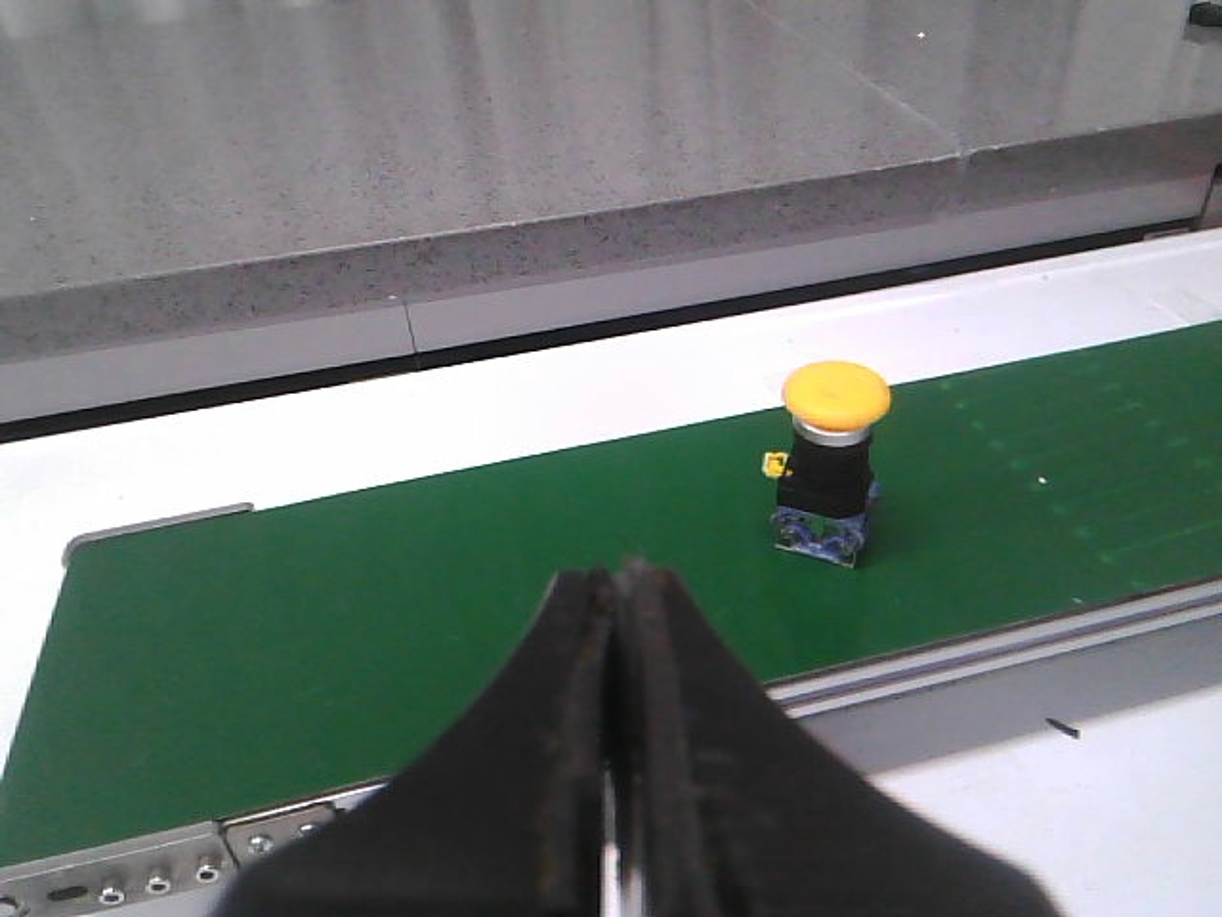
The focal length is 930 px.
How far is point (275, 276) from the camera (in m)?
0.56
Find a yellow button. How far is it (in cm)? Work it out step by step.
Location: (837, 396)
Edges: (783, 396), (888, 396)
Span in the image = 888 - 783 = 105 px
Physical span ≈ 3.5 cm
Distance from the camera = focal length · physical span / span in the image = 930 · 3.5 / 105 = 31.0 cm
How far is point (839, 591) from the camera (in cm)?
35.3
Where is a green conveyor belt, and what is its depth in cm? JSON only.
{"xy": [235, 663], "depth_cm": 34.7}
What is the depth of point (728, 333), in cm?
63.7
